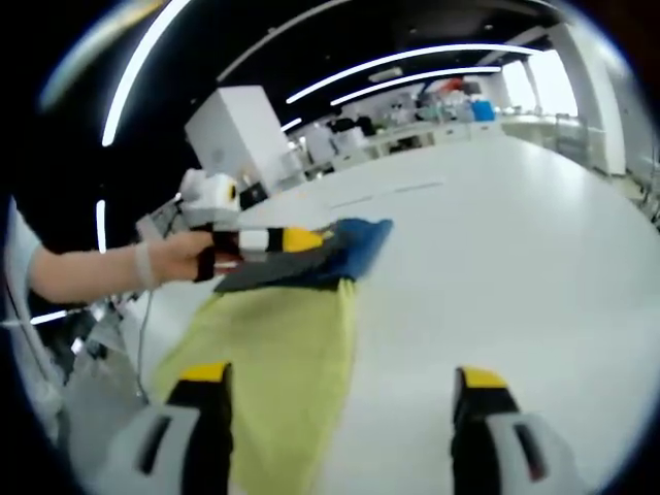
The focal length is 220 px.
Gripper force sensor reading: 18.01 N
Say which is nearer to the lens: the yellow-green sheet at <278, 361> or the blue garment at <356, 245>. -> The yellow-green sheet.
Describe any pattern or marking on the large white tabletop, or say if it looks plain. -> The white tabletop looks mostly plain, with a thin dark line visible toward its far side.
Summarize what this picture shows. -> In a wide-angle view of a bright room with a dark ceiling, a person's arm reaches in from the left with a hand-held device over yellow-green and dark blue cloth on a white table, while gripper fingers with yellow tips show at the bottom.
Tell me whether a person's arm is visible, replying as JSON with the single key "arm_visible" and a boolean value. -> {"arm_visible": true}
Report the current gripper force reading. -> The gripper force sensor reads 18.01 N.
